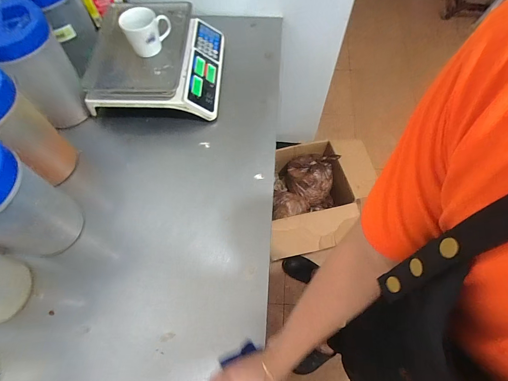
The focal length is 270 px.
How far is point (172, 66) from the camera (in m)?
0.710
